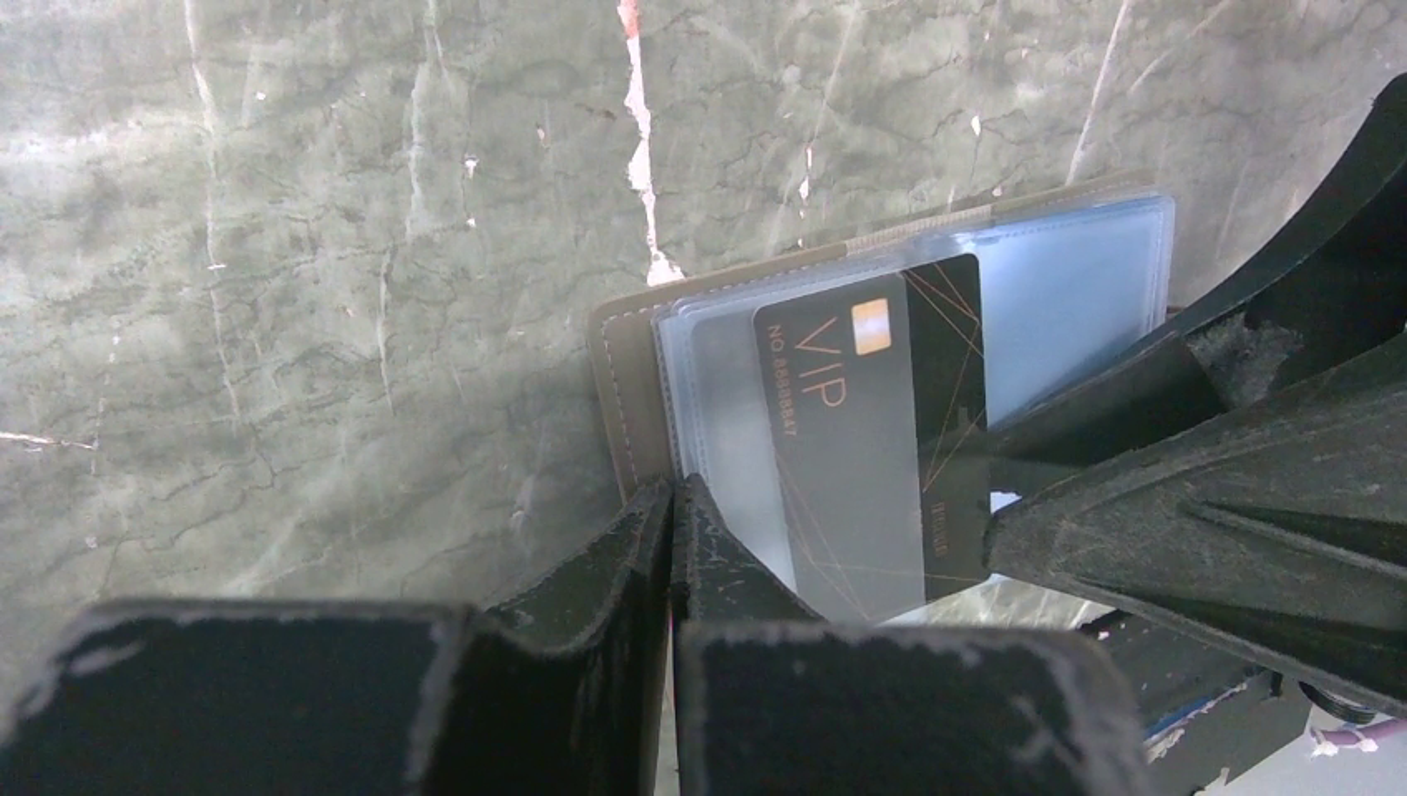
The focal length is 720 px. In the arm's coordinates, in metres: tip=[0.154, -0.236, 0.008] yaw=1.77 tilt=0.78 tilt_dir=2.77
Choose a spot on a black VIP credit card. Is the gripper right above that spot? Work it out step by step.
Black VIP credit card: at (871, 344)
Spot straight below the gripper: (662, 479)
Error right in the picture ~ 0.043 m
Error up in the picture ~ 0.028 m
Picture right, in the arm's axes = (cos(yaw), sin(yaw)) = (cos(1.77), sin(1.77)) = (-0.198, 0.980)
Picture up, in the arm's axes = (-sin(yaw), cos(yaw)) = (-0.980, -0.198)
Move = error right * picture right + error up * picture up = 0.043 * (-0.198, 0.980) + 0.028 * (-0.980, -0.198) = (-0.036, 0.037) m
Target = tip + move = (0.154, -0.236) + (-0.036, 0.037) = (0.118, -0.199) m
Length of the move = sqrt((-0.036)**2 + 0.037**2) = 0.052 m
Lined up (within 0.02 m)? 0.052 >= 0.02, so no
